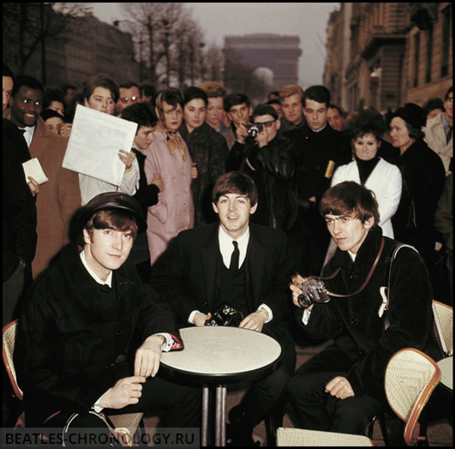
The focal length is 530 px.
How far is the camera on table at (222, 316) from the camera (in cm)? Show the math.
Edges: (210, 317), (243, 318)
Actual size ≈ 20.8 cm
Size in the image = √((243 - 210)² + (318 - 317)²) = 33 px
Distance = focal length × actual size / size in the image = 530 × 20.8 / 33 = 334.1 cm
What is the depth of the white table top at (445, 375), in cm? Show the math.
Edges: (451, 356), (451, 390)
Actual size ≈ 20.1 cm
Size in the image = 390 - 356 = 34 px
Distance = focal length × actual size / size in the image = 530 × 20.1 / 34 = 313.3 cm
